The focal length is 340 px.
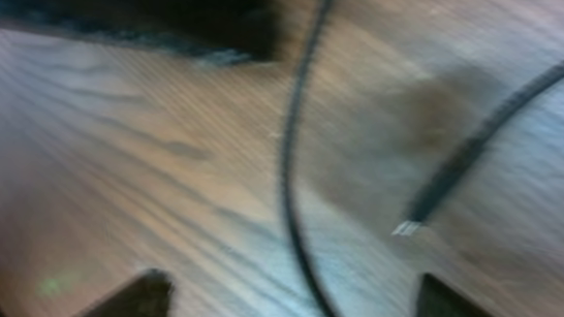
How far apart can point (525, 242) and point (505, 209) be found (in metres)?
0.012

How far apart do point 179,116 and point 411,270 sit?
0.125 m

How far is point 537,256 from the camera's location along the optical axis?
104 millimetres

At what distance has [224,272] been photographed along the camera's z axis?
160 millimetres

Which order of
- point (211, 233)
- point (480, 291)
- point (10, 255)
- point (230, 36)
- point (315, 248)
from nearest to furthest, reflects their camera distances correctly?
point (230, 36) < point (480, 291) < point (315, 248) < point (211, 233) < point (10, 255)

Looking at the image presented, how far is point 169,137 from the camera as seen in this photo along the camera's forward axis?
170mm

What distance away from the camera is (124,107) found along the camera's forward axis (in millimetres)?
182

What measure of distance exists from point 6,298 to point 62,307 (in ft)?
0.208

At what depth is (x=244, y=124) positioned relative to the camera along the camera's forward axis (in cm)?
15.1

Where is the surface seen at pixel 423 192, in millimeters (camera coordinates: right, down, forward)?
(51, 12, 119)

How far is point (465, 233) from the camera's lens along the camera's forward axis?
113 mm

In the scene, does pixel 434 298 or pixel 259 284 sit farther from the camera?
pixel 259 284

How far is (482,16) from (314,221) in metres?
0.095

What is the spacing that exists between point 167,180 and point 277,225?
0.064m

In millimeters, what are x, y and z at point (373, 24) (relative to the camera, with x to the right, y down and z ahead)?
(34, -50, 124)

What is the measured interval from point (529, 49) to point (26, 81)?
10.53 inches

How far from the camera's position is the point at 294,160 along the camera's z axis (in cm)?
14.1

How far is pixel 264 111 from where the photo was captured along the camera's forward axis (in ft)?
0.478

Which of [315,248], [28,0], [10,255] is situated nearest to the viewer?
[28,0]

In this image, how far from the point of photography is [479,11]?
0.108 meters

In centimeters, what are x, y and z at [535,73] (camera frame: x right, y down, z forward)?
(8.0, -2.7, 10.2)

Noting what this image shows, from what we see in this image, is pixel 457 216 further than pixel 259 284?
No

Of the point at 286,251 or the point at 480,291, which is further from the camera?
the point at 286,251
